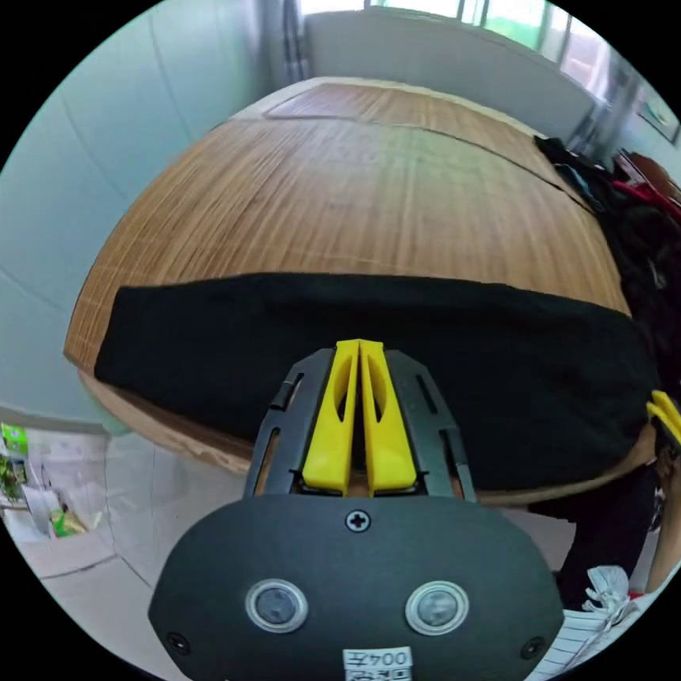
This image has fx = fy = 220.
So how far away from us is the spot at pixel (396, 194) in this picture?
0.352 metres
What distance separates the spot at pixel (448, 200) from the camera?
0.348 metres
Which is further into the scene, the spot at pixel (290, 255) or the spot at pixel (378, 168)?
The spot at pixel (378, 168)
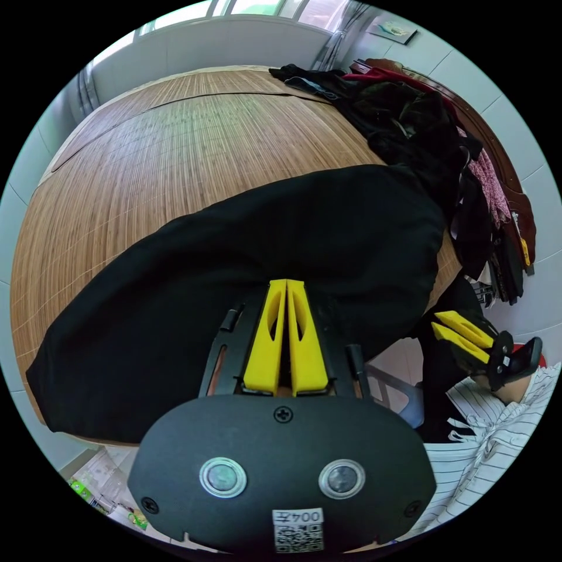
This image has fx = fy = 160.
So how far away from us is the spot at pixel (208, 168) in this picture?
0.228 metres
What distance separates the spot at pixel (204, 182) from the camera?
0.220 metres
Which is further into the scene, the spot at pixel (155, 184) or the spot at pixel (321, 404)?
The spot at pixel (155, 184)
